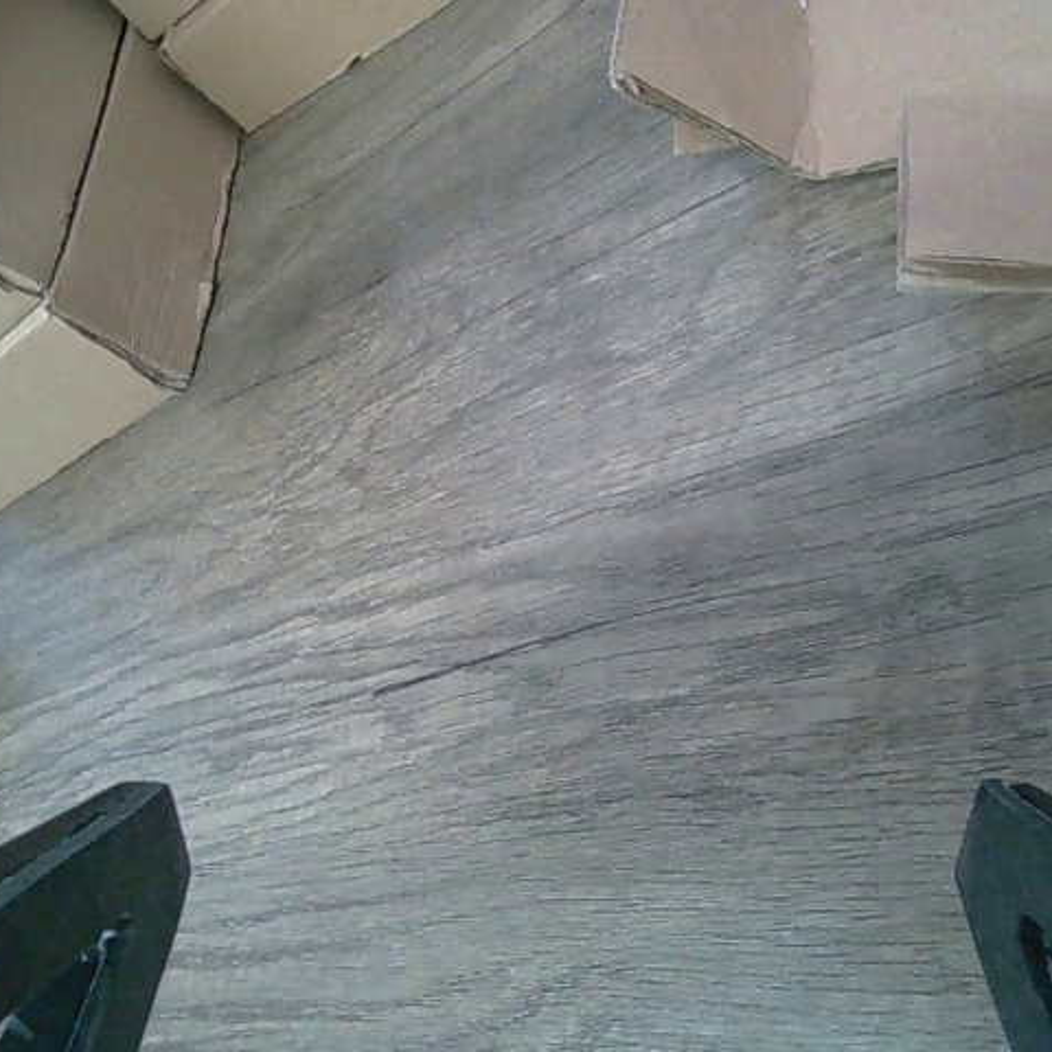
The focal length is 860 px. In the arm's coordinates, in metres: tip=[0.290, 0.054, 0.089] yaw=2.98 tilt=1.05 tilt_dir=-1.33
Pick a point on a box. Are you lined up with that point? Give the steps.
Box: at (44, 209)
Spot straight below the gripper: (820, 888)
Gap right in the image ≈ -0.251 m
Gap up in the image ≈ 0.255 m
Image right, in the arm's axes = (cos(yaw), sin(yaw)) = (cos(2.98), sin(2.98)) = (-0.987, 0.161)
Image up, in the arm's axes = (-sin(yaw), cos(yaw)) = (-0.161, -0.987)
Move = gap right × image right + gap up × image up = -0.251 × (-0.987, 0.161) + 0.255 × (-0.161, -0.987) = (0.207, -0.292) m
Target = tip + move = (0.290, 0.054) + (0.207, -0.292) = (0.497, -0.238) m
Length of the move = √(0.207² + (-0.292)²) = 0.358 m
Lined up (within 0.02 m)? 0.358 ≥ 0.02, so no
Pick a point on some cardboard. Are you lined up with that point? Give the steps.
Cardboard: at (253, 55)
Spot straight below the gripper: (820, 888)
Gap right in the image ≈ -0.206 m
Gap up in the image ≈ 0.366 m
Image right, in the arm's axes = (cos(yaw), sin(yaw)) = (cos(2.98), sin(2.98)) = (-0.987, 0.161)
Image up, in the arm's axes = (-sin(yaw), cos(yaw)) = (-0.161, -0.987)
Move = gap right × image right + gap up × image up = -0.206 × (-0.987, 0.161) + 0.366 × (-0.161, -0.987) = (0.144, -0.394) m
Target = tip + move = (0.290, 0.054) + (0.144, -0.394) = (0.434, -0.340) m
Length of the move = √(0.144² + (-0.394)²) = 0.419 m
Lined up (within 0.02 m)? 0.419 ≥ 0.02, so no
